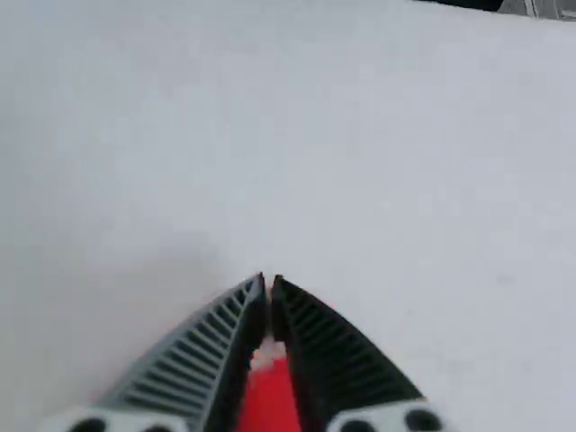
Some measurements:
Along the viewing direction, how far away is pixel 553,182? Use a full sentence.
The estimated depth of pixel 553,182 from the camera is 184 mm.

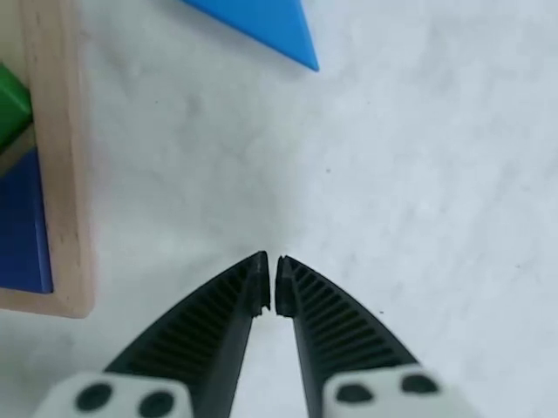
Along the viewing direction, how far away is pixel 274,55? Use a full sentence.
The estimated depth of pixel 274,55 from the camera is 108 mm.

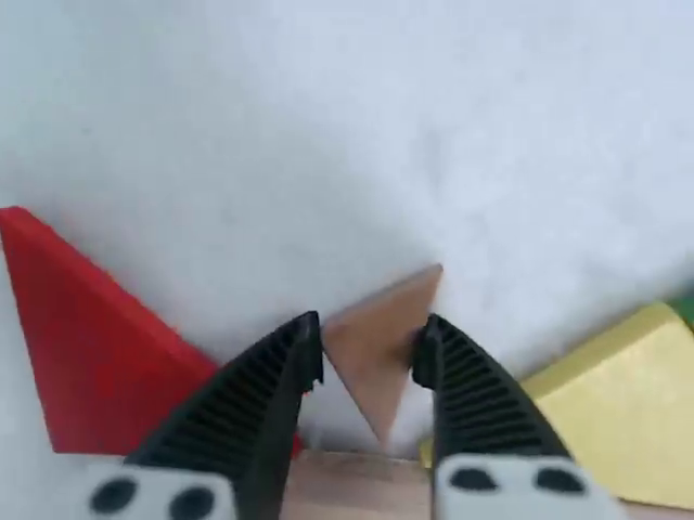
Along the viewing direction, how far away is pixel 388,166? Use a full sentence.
The estimated depth of pixel 388,166 from the camera is 118 mm.

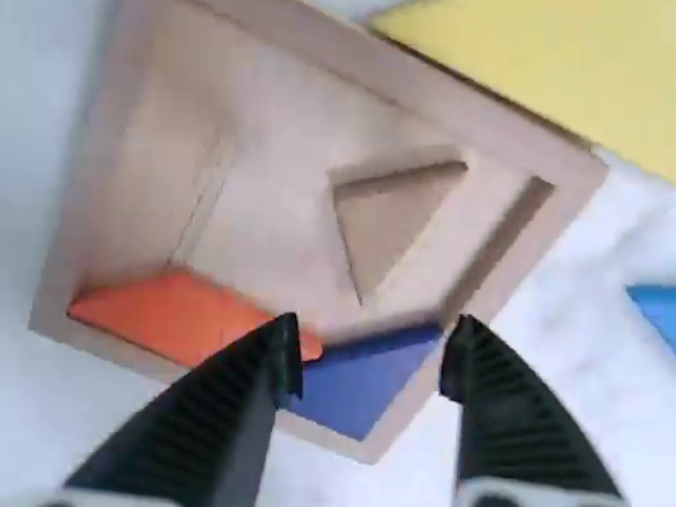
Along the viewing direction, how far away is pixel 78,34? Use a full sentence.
The estimated depth of pixel 78,34 from the camera is 139 mm.

